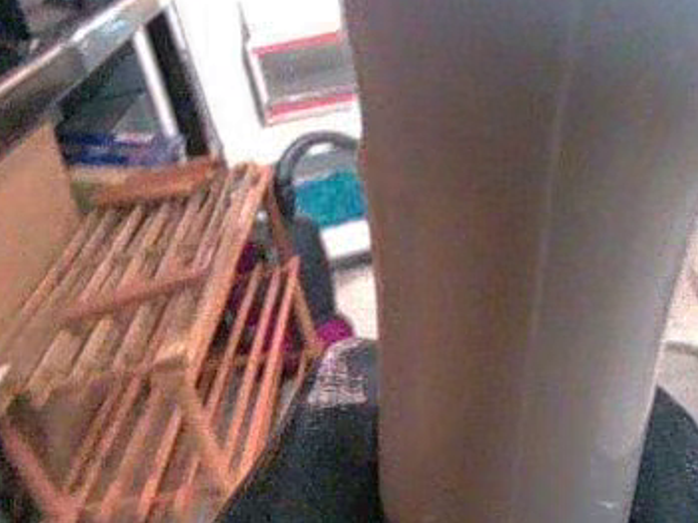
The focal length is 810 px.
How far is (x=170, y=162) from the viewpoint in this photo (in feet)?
4.77

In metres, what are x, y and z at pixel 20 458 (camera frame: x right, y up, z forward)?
(-0.333, -0.201, 0.838)

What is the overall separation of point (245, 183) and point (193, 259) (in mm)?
221

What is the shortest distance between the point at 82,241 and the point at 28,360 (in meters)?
0.31

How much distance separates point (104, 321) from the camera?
90.1 cm

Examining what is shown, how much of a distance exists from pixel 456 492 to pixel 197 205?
1122mm

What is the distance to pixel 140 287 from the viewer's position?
911 mm

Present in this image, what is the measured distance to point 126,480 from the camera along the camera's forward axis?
93.4 cm

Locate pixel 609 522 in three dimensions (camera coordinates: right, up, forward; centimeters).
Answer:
(1.9, -1.9, 5.7)

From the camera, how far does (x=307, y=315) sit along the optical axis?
1380 millimetres

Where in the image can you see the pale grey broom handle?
(561, 189)

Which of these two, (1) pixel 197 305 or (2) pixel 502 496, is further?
(1) pixel 197 305

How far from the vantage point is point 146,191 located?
119.7cm

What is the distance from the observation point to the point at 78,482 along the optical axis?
3.182ft

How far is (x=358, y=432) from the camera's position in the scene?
0.221ft

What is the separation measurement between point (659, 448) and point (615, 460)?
0.47 inches
